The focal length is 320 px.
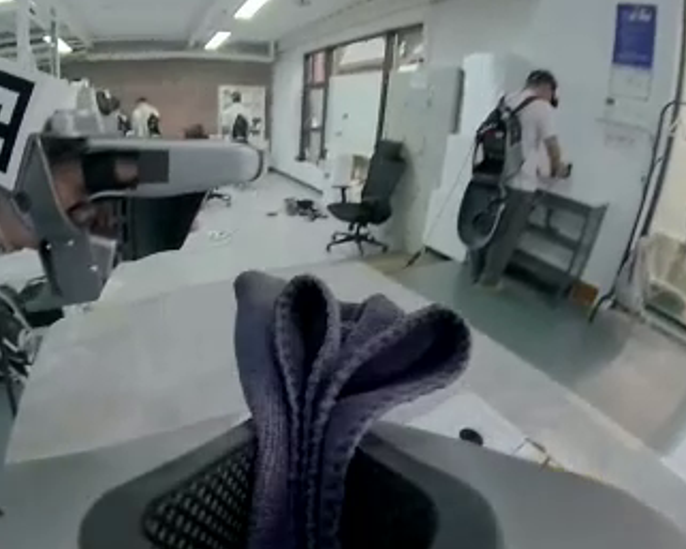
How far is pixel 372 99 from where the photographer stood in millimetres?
3893

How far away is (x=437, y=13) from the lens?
269.6 centimetres

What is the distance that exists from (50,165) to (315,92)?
5.793 meters

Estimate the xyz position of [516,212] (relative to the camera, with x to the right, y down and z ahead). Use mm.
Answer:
(1136, -391, 1998)

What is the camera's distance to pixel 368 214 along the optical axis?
316.2 cm

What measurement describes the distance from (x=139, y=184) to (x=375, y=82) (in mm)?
4410

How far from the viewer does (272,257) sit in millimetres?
2968

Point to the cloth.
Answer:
(310, 383)

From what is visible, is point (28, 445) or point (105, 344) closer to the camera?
point (28, 445)

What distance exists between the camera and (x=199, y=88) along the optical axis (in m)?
4.884

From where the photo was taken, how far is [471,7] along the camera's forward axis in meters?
2.381

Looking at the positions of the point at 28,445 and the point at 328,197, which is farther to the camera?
the point at 328,197

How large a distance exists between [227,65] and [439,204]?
15.665ft

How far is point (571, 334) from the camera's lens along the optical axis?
1.866 meters

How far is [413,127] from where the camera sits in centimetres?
284.1

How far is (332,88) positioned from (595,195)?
3.963m

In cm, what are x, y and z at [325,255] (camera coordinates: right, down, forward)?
(-16.3, -18.6, 311.8)

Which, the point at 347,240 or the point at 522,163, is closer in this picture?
the point at 522,163
